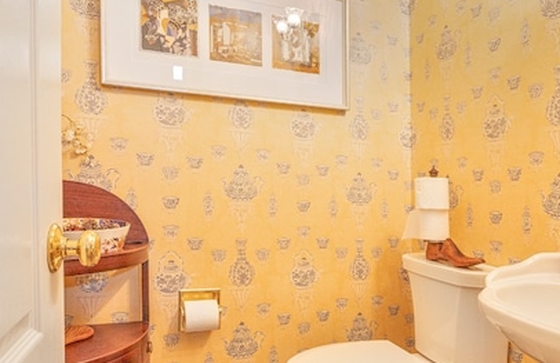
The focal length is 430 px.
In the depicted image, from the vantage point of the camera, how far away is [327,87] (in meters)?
1.88

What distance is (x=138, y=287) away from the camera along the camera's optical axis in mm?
1636

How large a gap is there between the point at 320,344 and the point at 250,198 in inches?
27.6

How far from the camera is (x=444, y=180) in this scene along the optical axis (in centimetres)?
162

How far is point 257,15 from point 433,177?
3.23 ft

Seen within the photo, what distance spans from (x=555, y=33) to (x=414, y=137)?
778 millimetres

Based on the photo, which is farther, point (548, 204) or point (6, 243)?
point (548, 204)

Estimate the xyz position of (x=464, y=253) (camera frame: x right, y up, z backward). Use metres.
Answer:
(0.74, -0.29, -1.67)

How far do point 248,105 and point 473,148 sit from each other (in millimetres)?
917

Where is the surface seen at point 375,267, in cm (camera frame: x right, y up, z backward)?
(44, -39, -194)

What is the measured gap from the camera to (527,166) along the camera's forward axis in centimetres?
140

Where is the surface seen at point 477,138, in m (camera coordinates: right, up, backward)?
(0.77, 0.17, -1.61)

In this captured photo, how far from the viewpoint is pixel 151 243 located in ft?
5.40

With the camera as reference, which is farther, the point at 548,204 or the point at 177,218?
the point at 177,218

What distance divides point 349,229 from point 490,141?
0.69 meters

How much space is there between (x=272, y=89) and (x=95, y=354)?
1140 mm

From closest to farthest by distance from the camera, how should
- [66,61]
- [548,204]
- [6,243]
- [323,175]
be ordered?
[6,243] → [548,204] → [66,61] → [323,175]

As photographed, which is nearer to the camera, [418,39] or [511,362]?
[511,362]

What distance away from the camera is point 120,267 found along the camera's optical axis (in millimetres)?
1293

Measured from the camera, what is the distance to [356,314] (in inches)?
75.0

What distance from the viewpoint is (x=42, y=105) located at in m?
0.58

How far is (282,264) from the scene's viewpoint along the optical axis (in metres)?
1.81

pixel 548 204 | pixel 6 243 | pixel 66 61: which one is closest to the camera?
pixel 6 243
